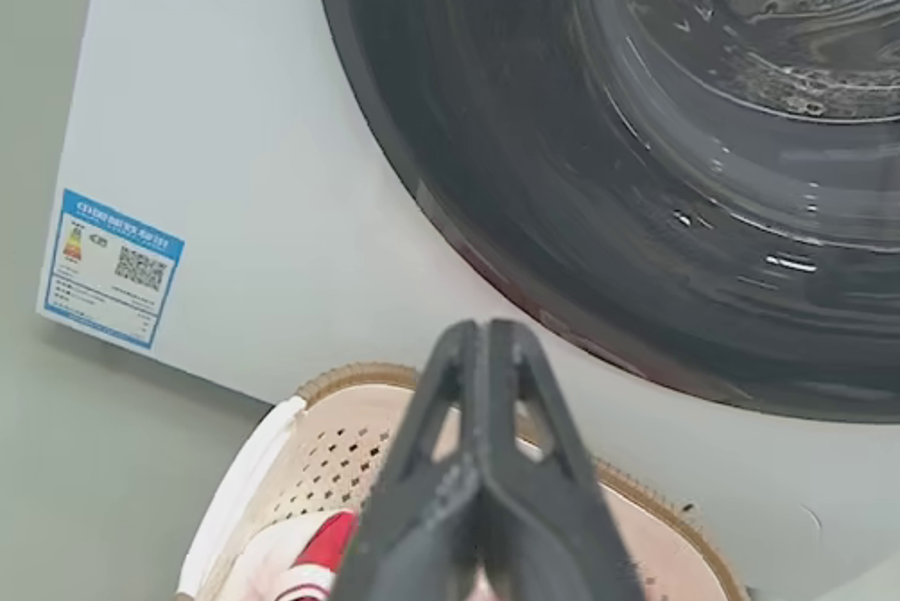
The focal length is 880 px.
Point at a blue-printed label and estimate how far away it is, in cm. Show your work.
Pixel: (103, 287)
Edges: (53, 249), (167, 293)
Size in the image = sqrt((167 - 53)^2 + (293 - 249)^2) = 122 px
Real size ≈ 7.0 cm
Depth = focal length * real size / size in the image = 880 * 7.0 / 122 = 50.5 cm
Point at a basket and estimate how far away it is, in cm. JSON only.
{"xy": [350, 418], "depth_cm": 49.9}
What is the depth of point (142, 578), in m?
0.520
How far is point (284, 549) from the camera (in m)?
0.502
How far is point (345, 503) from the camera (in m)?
0.531
